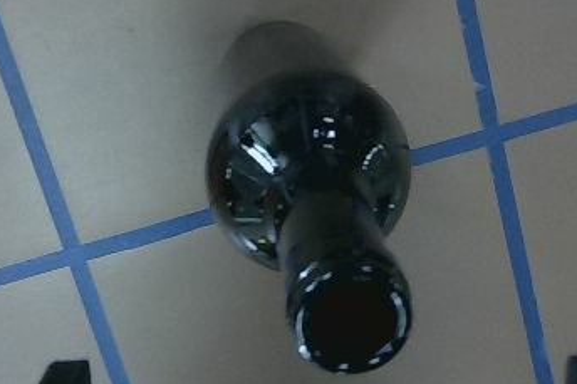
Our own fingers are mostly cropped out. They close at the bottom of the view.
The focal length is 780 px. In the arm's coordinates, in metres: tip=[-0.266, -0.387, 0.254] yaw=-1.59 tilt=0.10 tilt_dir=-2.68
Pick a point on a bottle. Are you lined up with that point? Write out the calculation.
Bottle: pixel (309, 161)
Going straight down, the gripper lands at: (314, 335)
Offset right in the picture ≈ 0.007 m
Offset up in the picture ≈ 0.019 m
Picture right, in the arm's axes = (cos(yaw), sin(yaw)) = (cos(-1.59), sin(-1.59)) = (-0.019, -1.000)
Picture up, in the arm's axes = (-sin(yaw), cos(yaw)) = (1.000, -0.019)
Move = offset right * picture right + offset up * picture up = 0.007 * (-0.019, -1.000) + 0.019 * (1.000, -0.019) = (0.019, -0.007) m
Goal = tip + move = (-0.266, -0.387) + (0.019, -0.007) = (-0.247, -0.394) m
Distance to move = sqrt(0.019^2 + (-0.007)^2) = 0.02025 m
Lined up (within 0.02 m)? 0.02025 >= 0.02, so no
